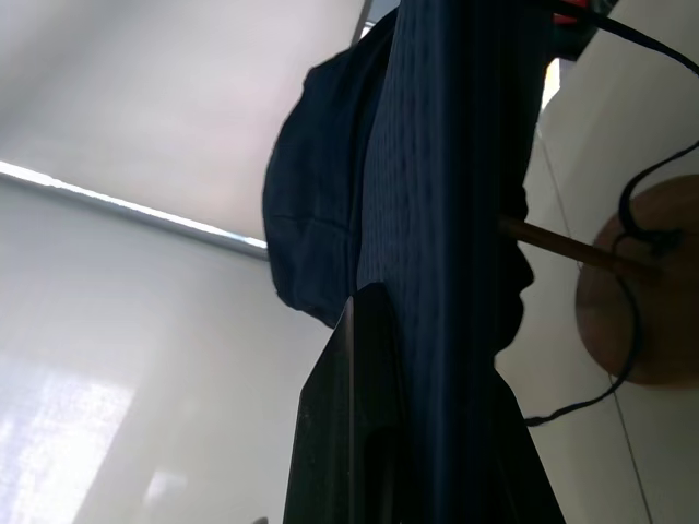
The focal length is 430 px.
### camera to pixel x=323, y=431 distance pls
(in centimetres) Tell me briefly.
Roughly 6.2 cm.

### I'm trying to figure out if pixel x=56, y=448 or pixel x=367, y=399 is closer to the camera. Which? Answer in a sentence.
Pixel x=367, y=399 is the nearer one.

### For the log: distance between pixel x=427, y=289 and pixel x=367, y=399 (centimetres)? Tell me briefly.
Roughly 1.8 cm in a straight line.

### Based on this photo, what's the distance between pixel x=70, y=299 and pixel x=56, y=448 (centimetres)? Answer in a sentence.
I get 23.1 cm.

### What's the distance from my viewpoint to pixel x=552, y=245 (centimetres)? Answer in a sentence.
It's about 26.5 cm away.

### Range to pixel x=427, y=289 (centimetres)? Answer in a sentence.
Its depth is about 6.2 cm.

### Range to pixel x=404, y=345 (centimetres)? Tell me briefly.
Somewhere near 6.8 cm.

